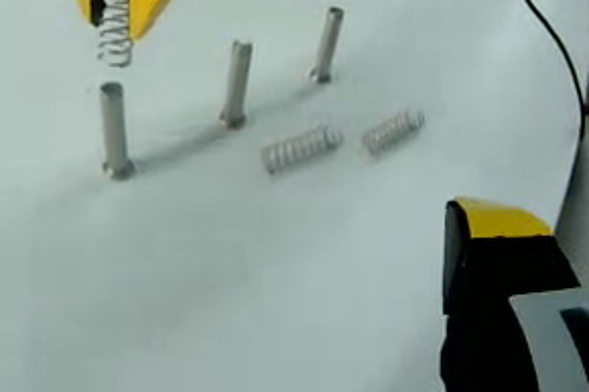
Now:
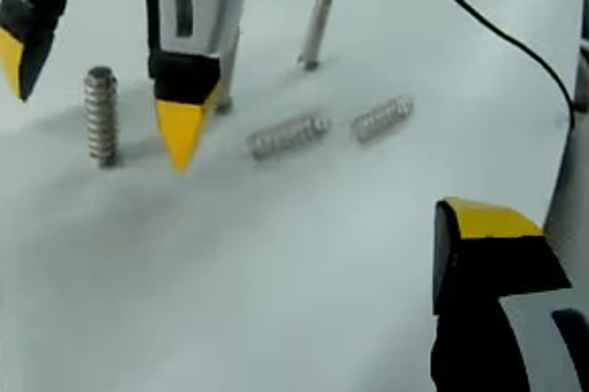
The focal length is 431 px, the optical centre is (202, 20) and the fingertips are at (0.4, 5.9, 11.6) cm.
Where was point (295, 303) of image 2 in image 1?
[305, 312]
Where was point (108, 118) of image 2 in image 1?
[119, 132]
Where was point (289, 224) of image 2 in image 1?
[300, 235]
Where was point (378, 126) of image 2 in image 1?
[389, 139]
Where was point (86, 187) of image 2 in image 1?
[95, 198]
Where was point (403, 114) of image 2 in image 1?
[413, 126]
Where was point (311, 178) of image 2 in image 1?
[323, 190]
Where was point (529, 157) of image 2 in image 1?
[539, 166]
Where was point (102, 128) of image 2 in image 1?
[112, 142]
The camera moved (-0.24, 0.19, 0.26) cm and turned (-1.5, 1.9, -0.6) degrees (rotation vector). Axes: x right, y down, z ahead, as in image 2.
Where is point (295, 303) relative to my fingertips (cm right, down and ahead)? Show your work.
In image 1: (305, 312)
Lens distortion: too large to triangulate
Depth by eye ~ 15.2 cm
Right of the camera ~ 4.0 cm
Down from the camera ~ 12.1 cm
From the fingertips = (right, down, depth) - fingertips = (4.0, 12.1, 15.2) - (0.4, 5.9, 11.6) = (3.6, 6.2, 3.6) cm
Between the fingers? no
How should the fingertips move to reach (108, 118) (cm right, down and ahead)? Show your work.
In image 1: (119, 132)
Lens distortion: small
With the camera's turn undone = (119, 132) rotated by (1.5, -1.9, 0.6) degrees = (104, 120)
Shift in x = 104 - 108 = -4 px, too small to triangulate
Depth by eye ~ 19.8 cm
Right of the camera ~ -4.5 cm
Down from the camera ~ 4.7 cm
From the fingertips = (right, down, depth) - fingertips = (-4.5, 4.7, 19.8) - (0.4, 5.9, 11.6) = (-4.9, -1.2, 8.2) cm
Between the fingers? no
